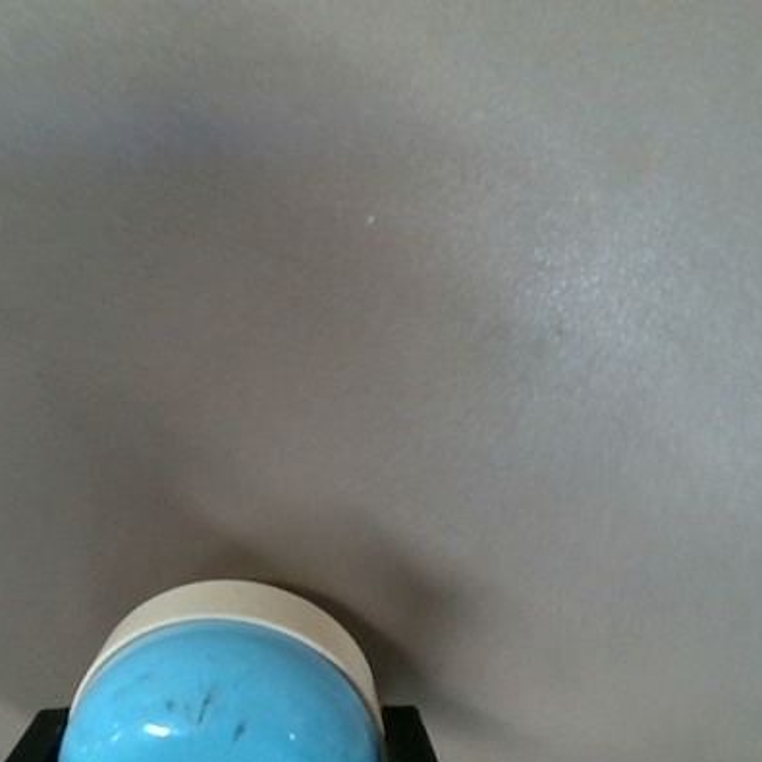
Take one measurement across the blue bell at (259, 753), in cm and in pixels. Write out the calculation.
Physical size: about 5.6 cm
Opposite edges: (58, 753), (382, 753)
Apparent size = 382 - 58 = 324 px
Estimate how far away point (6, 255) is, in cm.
14.4
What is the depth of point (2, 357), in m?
0.15
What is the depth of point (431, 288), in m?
0.14
